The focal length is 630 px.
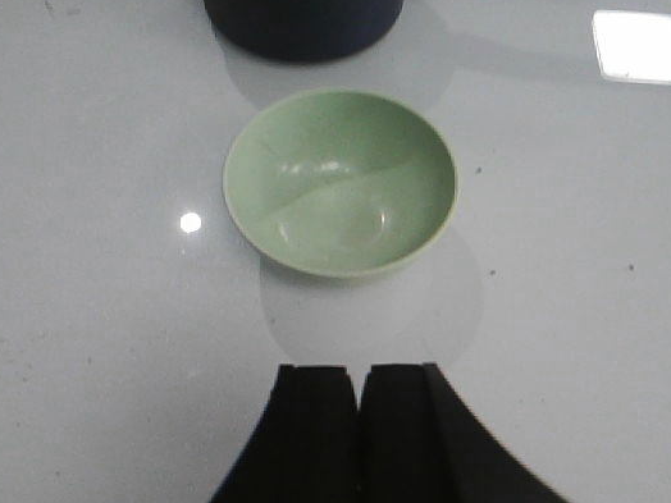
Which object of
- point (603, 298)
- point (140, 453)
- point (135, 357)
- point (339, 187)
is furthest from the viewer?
point (339, 187)

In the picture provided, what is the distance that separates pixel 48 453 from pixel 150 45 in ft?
1.003

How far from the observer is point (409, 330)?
1.248 ft

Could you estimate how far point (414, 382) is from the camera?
109mm

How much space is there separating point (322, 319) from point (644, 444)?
0.193m

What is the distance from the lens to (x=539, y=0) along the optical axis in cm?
53.0

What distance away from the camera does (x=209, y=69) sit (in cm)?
48.2

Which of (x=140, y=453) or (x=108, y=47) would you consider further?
(x=108, y=47)

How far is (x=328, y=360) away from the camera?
1.215 feet

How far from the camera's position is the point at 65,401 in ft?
1.164

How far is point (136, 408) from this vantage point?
354 mm

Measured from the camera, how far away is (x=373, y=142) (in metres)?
0.418

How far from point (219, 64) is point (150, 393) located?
257mm

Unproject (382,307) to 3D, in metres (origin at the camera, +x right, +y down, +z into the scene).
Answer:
(0.029, 0.035, 0.388)

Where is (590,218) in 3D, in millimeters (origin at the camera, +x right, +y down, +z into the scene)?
(172, -22, 424)

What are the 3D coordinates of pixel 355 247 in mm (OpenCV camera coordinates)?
(13, -3, 411)

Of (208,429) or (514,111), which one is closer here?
(208,429)

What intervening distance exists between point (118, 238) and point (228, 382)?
12.1 centimetres

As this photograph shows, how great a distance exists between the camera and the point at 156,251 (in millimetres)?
402

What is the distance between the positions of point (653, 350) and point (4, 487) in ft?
1.208

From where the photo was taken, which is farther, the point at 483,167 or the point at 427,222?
the point at 483,167

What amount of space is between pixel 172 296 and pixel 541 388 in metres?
0.225

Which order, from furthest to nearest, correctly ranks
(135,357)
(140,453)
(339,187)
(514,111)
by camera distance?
(514,111), (339,187), (135,357), (140,453)
